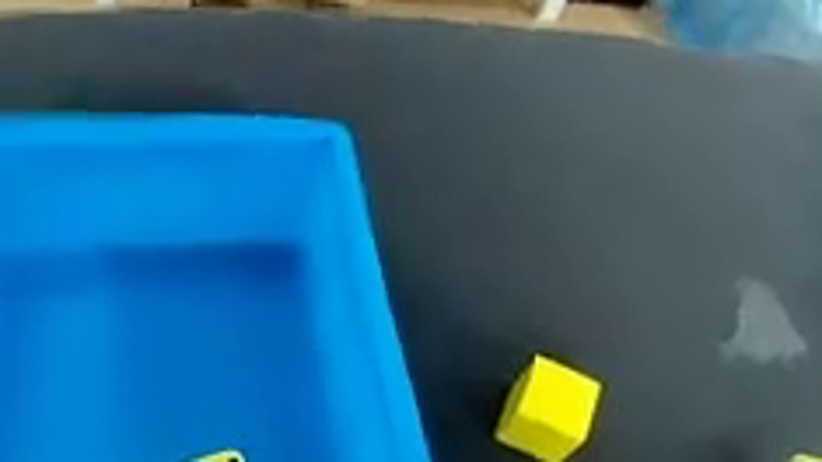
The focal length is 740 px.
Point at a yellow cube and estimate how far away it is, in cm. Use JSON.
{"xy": [543, 425], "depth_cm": 28.3}
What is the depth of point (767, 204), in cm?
48.3
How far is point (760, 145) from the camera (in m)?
0.529
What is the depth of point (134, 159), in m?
0.256
